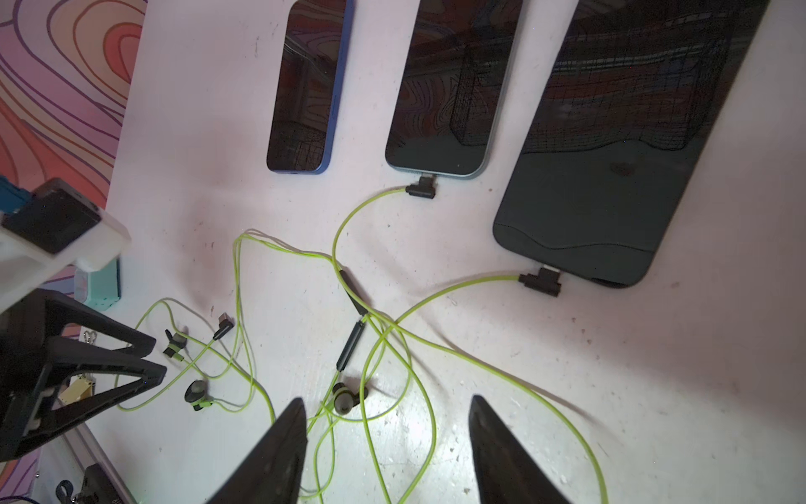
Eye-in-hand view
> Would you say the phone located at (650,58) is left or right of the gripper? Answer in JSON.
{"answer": "right"}
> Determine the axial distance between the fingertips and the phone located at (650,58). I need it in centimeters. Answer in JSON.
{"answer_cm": 10.0}
